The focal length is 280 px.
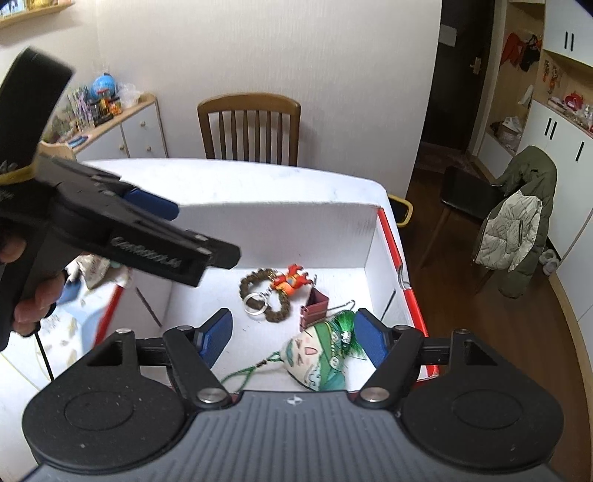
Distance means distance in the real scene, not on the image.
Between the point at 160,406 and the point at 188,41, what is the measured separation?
1355 mm

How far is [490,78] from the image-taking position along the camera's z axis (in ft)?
5.907

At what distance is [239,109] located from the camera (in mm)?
1030

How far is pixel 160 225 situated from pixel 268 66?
114.2 centimetres

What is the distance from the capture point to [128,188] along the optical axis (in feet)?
0.654

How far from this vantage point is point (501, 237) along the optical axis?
0.933 m

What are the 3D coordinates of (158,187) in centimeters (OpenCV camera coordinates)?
(-29.3, -12.9, 54.0)

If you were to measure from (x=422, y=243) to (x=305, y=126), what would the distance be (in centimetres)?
98.6

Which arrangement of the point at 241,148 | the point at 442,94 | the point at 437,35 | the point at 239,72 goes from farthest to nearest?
the point at 442,94, the point at 241,148, the point at 239,72, the point at 437,35

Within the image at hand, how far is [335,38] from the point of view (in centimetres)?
86.8

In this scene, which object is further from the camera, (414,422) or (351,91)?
(351,91)

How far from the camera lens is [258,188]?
0.530m

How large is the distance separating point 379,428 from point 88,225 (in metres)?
0.125

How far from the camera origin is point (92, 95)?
36.89 inches

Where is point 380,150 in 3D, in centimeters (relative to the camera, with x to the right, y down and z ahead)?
(40.5, -45.2, 119.5)

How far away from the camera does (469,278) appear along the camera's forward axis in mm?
1348

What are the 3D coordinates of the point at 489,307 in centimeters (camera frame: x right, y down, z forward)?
(105.1, 32.0, 120.2)

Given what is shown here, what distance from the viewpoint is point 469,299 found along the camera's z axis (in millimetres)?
1250

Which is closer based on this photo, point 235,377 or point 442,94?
point 235,377

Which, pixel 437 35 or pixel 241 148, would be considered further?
pixel 241 148

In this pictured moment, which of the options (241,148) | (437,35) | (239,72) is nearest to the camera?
(437,35)

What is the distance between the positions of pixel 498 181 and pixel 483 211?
0.314 meters

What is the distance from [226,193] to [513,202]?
1070mm
